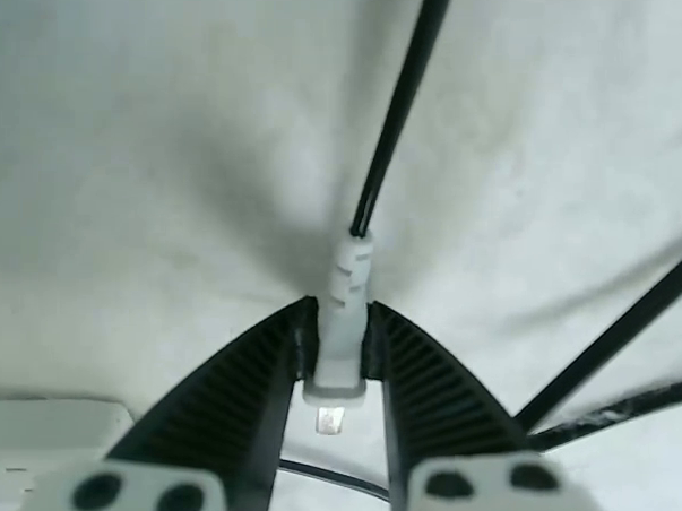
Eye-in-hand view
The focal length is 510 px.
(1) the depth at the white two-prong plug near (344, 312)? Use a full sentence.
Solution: The range from the camera to the white two-prong plug near (344, 312) is 111 mm.
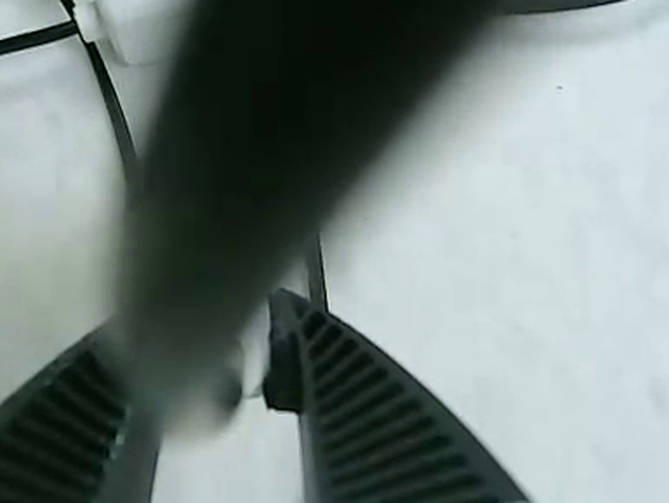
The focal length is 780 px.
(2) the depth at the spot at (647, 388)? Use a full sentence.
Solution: The range from the camera to the spot at (647, 388) is 206 mm.
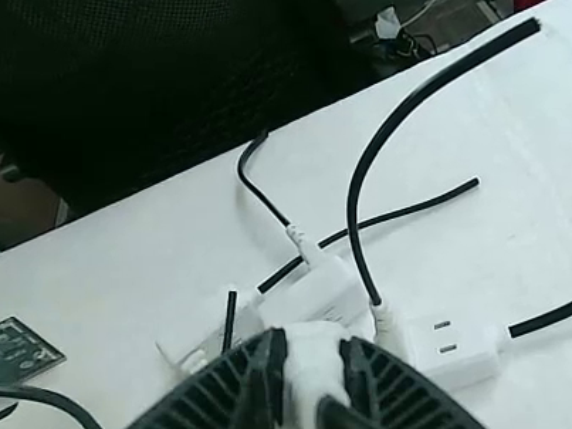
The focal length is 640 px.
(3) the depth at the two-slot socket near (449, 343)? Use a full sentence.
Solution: The range from the camera to the two-slot socket near (449, 343) is 257 mm.
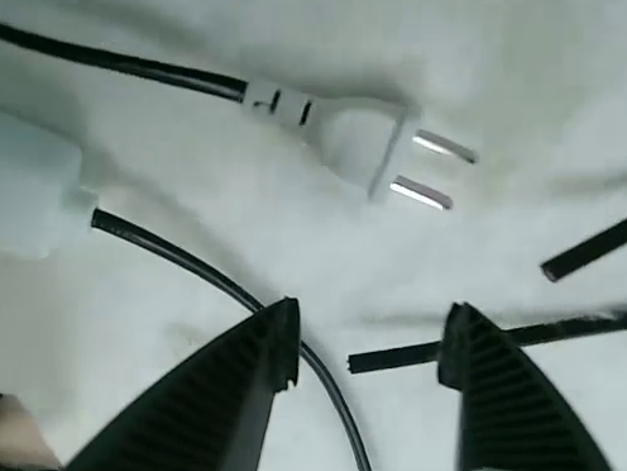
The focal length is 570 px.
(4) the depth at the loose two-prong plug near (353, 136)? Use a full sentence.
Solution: The range from the camera to the loose two-prong plug near (353, 136) is 124 mm.
